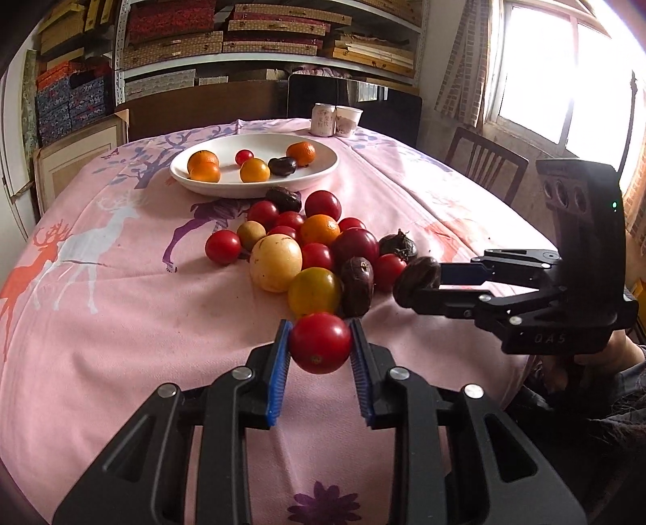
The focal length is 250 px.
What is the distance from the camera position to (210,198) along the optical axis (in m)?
0.290

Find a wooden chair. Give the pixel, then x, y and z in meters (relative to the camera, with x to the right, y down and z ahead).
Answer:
(487,164), at (0.695, -0.422, 0.796)

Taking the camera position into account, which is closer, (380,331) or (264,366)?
(264,366)

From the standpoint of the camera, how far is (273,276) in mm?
168

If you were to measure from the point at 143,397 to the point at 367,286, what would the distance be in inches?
6.35

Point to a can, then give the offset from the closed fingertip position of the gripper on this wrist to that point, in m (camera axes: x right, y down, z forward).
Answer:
[323,119], offset (0.011, -0.417, 0.440)

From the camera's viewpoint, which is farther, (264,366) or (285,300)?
(285,300)

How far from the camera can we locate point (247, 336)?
156mm

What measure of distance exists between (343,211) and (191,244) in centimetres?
17.9

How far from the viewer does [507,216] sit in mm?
370

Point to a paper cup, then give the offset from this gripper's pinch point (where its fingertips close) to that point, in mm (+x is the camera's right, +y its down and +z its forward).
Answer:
(348,120), offset (78, -423, 452)

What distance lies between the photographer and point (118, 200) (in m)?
0.271

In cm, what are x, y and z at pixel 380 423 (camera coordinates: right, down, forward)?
(1.9, 4.8, 6.3)

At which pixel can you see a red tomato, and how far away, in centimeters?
(320, 342), 10.0 centimeters

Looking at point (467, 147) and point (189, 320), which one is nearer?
point (189, 320)

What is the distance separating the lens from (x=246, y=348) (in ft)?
0.486

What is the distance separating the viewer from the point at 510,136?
102.2cm

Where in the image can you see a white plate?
(323, 172)

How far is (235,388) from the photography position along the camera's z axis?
0.069 meters

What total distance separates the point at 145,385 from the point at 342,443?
0.120 metres

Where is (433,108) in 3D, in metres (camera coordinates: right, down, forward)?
(0.802, -1.106, 1.353)

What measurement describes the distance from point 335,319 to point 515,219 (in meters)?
0.473
